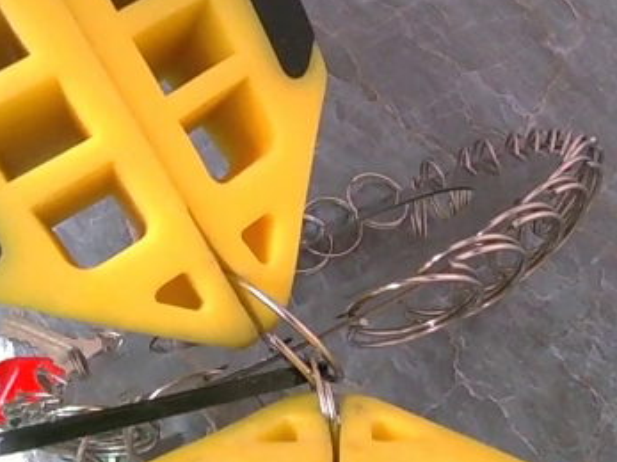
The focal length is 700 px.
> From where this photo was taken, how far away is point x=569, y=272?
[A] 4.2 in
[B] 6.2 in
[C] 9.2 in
[C]
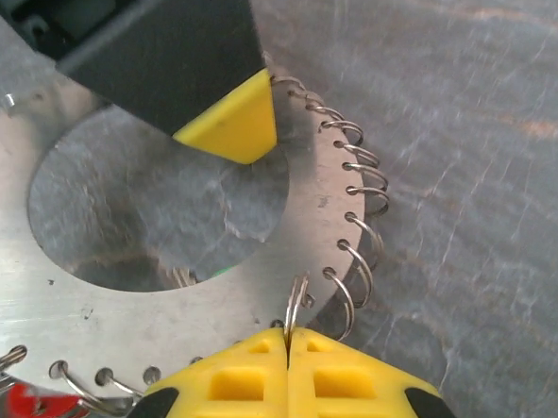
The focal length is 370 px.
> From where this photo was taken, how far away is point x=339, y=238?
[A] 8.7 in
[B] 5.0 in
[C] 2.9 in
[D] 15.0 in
[B]
